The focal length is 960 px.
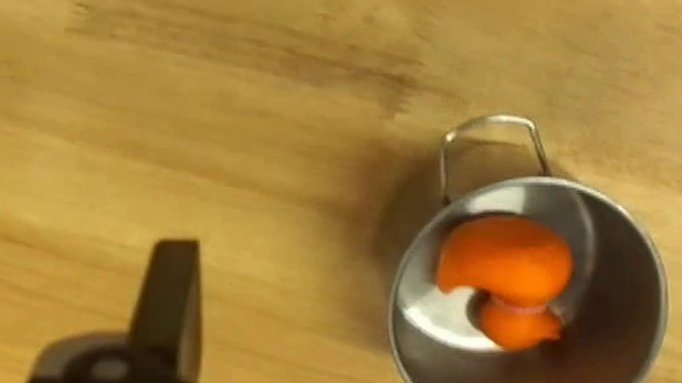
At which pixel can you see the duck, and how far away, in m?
(508,259), 0.357 m

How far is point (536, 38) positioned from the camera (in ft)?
1.237

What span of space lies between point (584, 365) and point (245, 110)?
0.161 meters

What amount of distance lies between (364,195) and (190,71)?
86 millimetres

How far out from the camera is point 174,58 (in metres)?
0.370

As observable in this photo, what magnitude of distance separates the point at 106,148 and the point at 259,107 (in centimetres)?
6.4

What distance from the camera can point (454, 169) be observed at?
15.28 inches

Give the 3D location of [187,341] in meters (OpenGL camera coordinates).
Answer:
(-0.021, -0.021, -0.131)

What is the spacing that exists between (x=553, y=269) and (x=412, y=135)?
7.5 centimetres

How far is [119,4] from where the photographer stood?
1.196ft

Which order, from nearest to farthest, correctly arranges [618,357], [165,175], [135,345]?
[135,345]
[618,357]
[165,175]

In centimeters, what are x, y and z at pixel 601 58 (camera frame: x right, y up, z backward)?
(10.1, 5.2, -38.1)

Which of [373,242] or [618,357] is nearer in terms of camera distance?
[618,357]

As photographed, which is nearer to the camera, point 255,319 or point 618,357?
point 618,357

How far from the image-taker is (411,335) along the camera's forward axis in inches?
15.08

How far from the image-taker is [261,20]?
0.368 meters

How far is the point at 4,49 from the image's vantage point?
1.201 feet

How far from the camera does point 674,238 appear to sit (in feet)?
1.321
